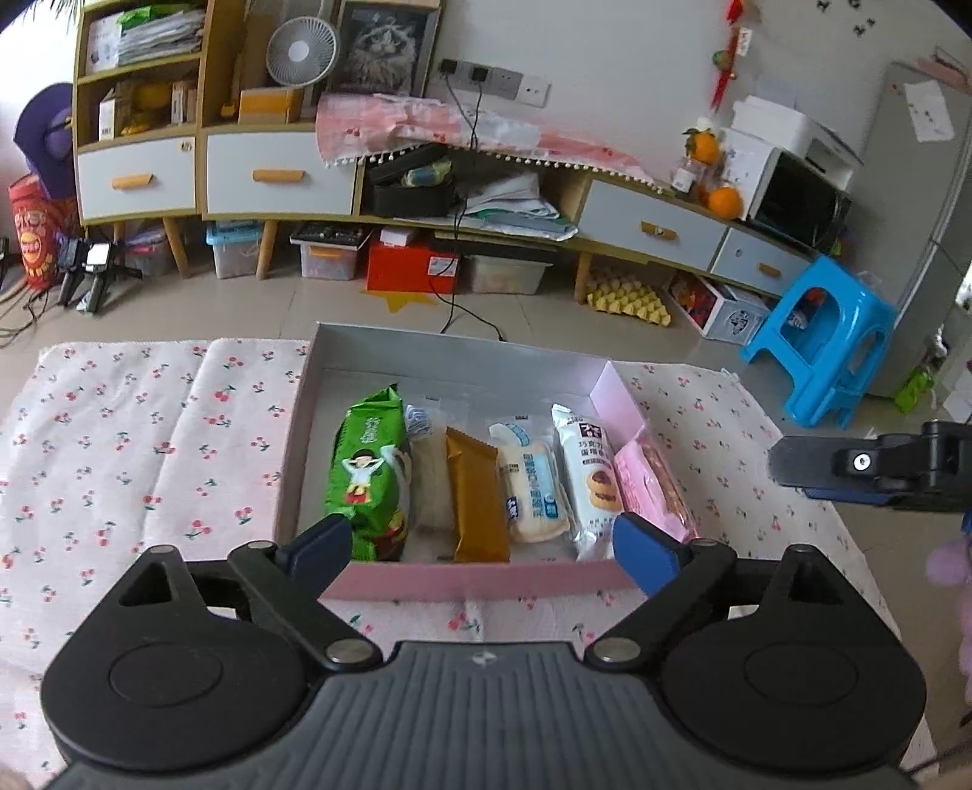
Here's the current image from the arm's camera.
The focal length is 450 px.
To grasp the green snack bag at x=369, y=478, what opening width is needed?
[a] 6.9 centimetres
[b] 4.2 centimetres
[b]
How far off is the blue plastic stool at x=821, y=355 from whoever took this picture?
[a] 102.8 centimetres
[b] 63.6 centimetres
[c] 39.3 centimetres
[a]
Could you check which is nearer to the camera, the pink box at x=480, y=382 or the green snack bag at x=369, y=478?
[a] the green snack bag
[b] the pink box
[a]
